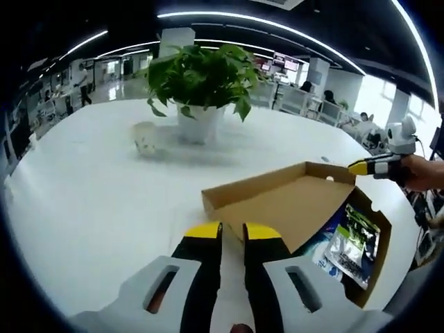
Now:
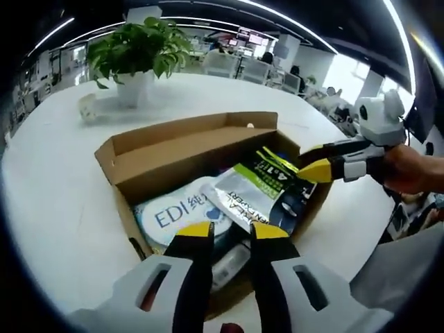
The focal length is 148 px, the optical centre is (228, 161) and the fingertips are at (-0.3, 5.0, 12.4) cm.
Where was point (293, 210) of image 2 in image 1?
[371, 256]
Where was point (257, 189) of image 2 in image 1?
[350, 243]
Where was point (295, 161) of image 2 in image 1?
[369, 214]
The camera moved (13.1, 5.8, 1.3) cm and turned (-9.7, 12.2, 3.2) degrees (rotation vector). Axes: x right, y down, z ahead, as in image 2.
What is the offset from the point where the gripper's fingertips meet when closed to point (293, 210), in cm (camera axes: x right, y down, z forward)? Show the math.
In image 1: (371, 256)
Lens distortion: too large to triangulate
Depth ≈ 16.6 cm
Right of the camera ≈ 8.2 cm
Down from the camera ≈ 6.2 cm
Offset = (right, down, depth) - fingertips = (8.2, 6.2, 16.6) - (-0.3, 5.0, 12.4) = (8.5, 1.2, 4.2) cm
Between the fingers? no
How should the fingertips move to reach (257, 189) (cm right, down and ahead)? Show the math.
In image 1: (350, 243)
Lens distortion: too large to triangulate
Depth ≈ 18.6 cm
Right of the camera ≈ 3.7 cm
Down from the camera ≈ 3.7 cm
Offset = (right, down, depth) - fingertips = (3.7, 3.7, 18.6) - (-0.3, 5.0, 12.4) = (4.0, -1.3, 6.2) cm
Between the fingers? no
